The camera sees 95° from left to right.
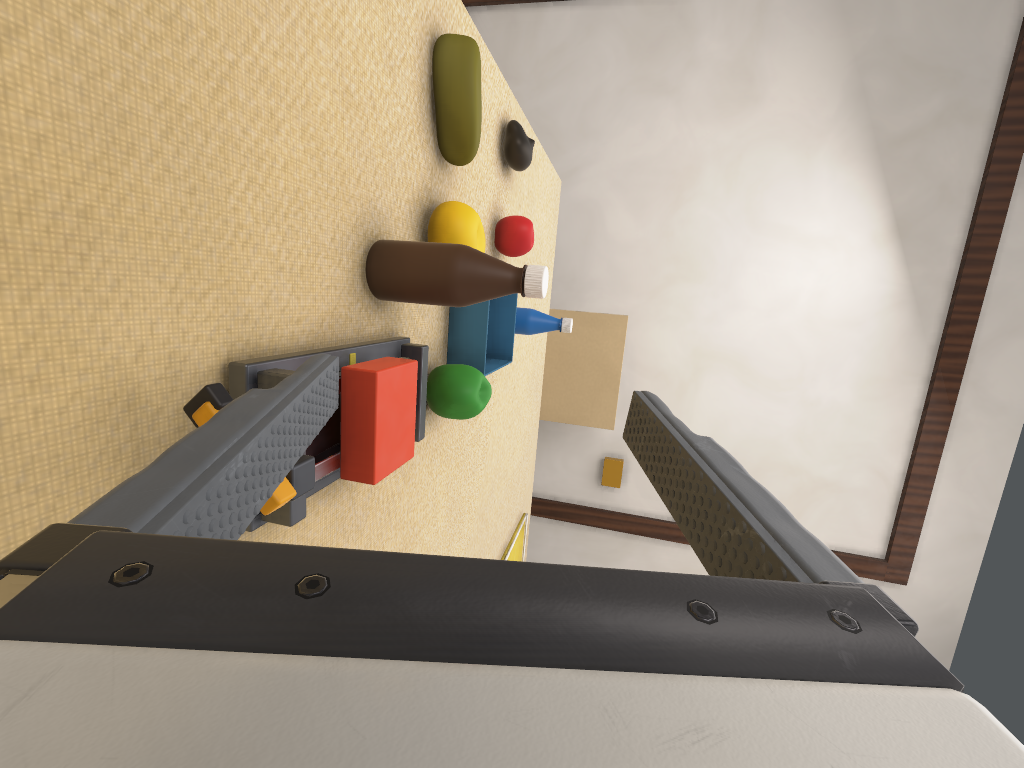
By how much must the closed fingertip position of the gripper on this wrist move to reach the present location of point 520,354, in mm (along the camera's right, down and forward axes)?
(31, -76, 894)

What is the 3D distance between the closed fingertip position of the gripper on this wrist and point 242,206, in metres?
0.202

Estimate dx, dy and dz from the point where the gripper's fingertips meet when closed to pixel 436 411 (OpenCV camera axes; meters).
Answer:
(-0.082, 0.027, 0.366)

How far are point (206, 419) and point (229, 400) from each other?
1.3cm

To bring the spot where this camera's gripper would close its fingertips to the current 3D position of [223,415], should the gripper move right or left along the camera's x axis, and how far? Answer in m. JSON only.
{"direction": "left", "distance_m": 0.071}

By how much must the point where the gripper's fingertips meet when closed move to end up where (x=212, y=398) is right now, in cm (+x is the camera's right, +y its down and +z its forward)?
(-13.7, 0.1, 2.2)

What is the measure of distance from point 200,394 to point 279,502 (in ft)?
0.218

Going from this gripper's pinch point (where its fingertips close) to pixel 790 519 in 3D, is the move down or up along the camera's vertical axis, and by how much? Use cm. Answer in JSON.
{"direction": "down", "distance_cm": 2.9}

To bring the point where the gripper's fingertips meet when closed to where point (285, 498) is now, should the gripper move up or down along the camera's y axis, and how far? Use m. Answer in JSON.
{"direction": "down", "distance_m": 0.051}

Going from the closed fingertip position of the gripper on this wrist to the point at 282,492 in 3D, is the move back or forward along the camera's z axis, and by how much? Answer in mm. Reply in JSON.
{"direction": "forward", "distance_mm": 25}

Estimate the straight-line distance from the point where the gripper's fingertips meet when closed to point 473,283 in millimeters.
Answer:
213

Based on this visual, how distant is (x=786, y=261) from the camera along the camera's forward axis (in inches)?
84.15

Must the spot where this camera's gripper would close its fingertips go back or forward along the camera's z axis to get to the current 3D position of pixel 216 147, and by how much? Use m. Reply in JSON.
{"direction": "forward", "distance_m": 0.051}

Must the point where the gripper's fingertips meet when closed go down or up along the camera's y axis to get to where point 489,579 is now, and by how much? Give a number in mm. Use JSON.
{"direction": "down", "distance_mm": 24}

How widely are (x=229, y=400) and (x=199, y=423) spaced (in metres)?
0.017

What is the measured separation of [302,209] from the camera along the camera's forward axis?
1.084 feet

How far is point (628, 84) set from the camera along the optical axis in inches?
85.42

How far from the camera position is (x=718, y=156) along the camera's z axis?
6.993 feet

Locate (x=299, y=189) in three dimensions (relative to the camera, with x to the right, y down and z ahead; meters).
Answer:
(-0.148, -0.136, 0.325)

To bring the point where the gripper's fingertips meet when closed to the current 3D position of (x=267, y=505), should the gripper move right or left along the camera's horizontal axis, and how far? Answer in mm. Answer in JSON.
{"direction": "left", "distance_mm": 110}
